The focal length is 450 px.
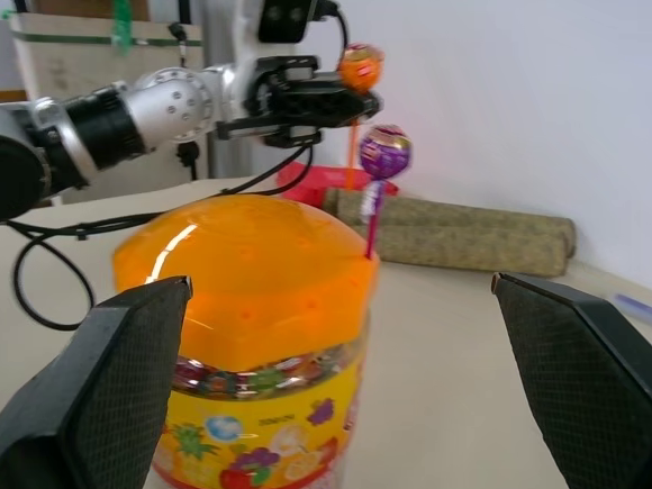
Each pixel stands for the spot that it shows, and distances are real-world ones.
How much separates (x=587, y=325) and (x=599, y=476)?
0.02 metres

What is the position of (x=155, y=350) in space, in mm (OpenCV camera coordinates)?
(-31, 19, 80)

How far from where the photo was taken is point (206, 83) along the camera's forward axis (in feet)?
1.12

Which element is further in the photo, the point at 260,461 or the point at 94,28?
the point at 94,28

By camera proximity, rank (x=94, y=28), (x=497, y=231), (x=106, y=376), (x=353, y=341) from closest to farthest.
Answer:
1. (x=106, y=376)
2. (x=353, y=341)
3. (x=497, y=231)
4. (x=94, y=28)

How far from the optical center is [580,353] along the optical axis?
69mm

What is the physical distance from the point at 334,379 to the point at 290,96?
0.594 ft

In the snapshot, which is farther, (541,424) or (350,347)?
(350,347)

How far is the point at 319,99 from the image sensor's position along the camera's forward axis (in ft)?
0.93

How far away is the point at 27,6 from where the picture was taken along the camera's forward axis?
1119 millimetres

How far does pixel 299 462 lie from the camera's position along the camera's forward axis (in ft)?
0.75

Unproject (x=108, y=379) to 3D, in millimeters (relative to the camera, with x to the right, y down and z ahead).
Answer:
(-31, 19, 62)

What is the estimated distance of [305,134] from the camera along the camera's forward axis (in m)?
0.32

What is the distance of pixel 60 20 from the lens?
3.223 ft

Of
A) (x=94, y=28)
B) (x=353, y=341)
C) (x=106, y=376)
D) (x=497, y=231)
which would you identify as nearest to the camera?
(x=106, y=376)

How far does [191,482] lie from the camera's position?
0.748ft

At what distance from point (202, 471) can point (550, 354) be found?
20.1 cm

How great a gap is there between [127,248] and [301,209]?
0.312 feet

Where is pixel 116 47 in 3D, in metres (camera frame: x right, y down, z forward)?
(-0.495, -0.464, 1.043)

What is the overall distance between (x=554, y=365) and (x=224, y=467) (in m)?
0.19

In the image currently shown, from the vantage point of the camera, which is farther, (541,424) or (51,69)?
(51,69)

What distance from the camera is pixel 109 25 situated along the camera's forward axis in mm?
1018
